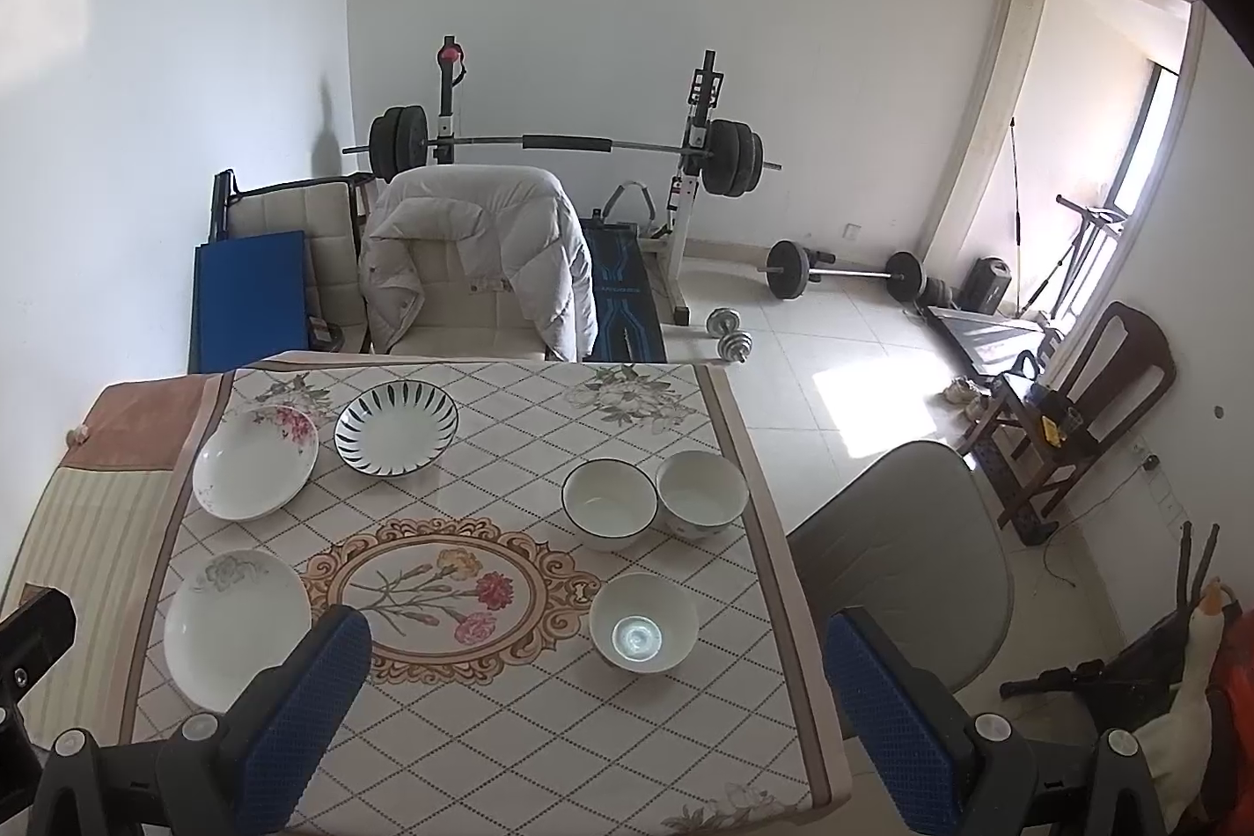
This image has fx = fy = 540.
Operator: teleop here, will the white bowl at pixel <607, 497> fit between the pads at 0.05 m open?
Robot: no
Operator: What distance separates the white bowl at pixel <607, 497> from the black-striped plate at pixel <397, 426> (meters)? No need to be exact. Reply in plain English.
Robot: Roughly 0.33 m in a straight line.
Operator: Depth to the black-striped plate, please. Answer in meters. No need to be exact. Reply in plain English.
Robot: The black-striped plate sits about 0.76 m away.
